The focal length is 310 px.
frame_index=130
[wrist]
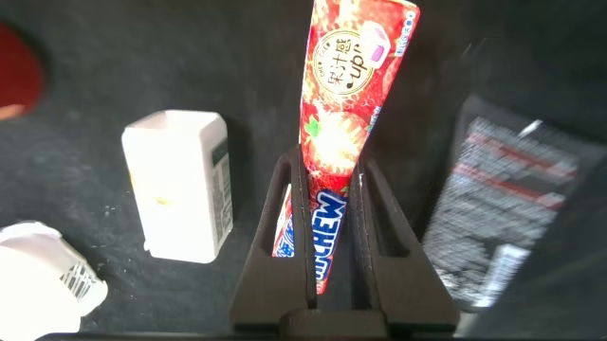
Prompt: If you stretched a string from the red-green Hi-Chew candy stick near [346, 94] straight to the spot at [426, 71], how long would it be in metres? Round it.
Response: Roughly 0.08 metres.

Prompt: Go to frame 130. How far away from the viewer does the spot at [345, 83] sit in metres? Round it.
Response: Roughly 0.10 metres.

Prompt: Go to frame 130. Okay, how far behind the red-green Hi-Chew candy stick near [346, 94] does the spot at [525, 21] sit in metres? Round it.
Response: Roughly 0.04 metres.

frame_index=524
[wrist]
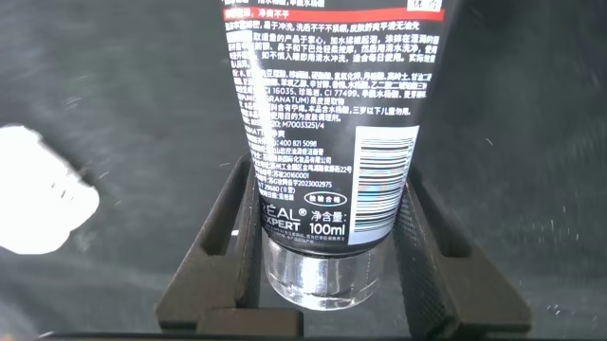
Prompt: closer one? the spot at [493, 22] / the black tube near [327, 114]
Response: The black tube near [327, 114].

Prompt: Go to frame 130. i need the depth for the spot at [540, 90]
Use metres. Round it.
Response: Roughly 0.15 metres.

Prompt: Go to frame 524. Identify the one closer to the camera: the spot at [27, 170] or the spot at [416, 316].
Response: The spot at [416, 316].

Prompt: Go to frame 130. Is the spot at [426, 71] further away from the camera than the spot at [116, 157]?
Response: No.

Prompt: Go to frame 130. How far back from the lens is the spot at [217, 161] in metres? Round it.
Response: Roughly 0.17 metres.

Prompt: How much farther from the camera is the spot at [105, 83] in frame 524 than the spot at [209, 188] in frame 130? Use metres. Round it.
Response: 0.03 metres.

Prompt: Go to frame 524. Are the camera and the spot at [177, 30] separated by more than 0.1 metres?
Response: Yes.

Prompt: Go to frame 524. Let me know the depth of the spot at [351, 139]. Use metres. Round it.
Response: Roughly 0.08 metres.

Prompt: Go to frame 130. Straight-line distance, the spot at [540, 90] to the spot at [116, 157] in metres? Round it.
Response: Roughly 0.25 metres.

